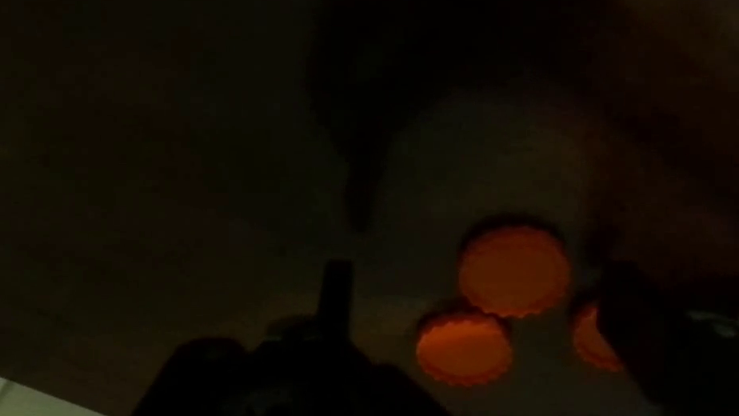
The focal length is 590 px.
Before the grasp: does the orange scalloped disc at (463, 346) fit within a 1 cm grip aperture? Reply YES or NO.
NO.

